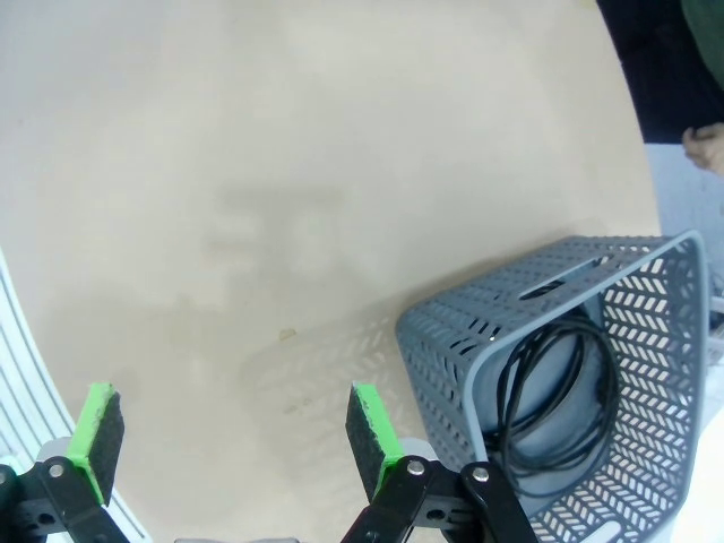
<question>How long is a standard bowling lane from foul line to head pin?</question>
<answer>It is 60 feet, or about 18.3 metres, from the foul line to the head pin.</answer>
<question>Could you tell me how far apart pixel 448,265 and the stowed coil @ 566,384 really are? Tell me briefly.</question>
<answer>Straight-line distance, pixel 448,265 to the stowed coil @ 566,384: 16.0 centimetres.</answer>
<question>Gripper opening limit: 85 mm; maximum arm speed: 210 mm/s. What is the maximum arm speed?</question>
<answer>The maximum arm speed is 210 mm/s.</answer>
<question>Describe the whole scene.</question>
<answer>A pale, mostly bare surface fills much of the view, with two black and bright green gripper fingers at the bottom edge. A grey plastic basket lies at the lower right with a loop of black cable in it, and a white ribbed object is at the lower left. Part of a person in dark clothing can be seen at the top right.</answer>
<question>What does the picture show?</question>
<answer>A robotic gripper is above a pale tabletop, next to a grey perforated basket with a coiled black cable inside.</answer>
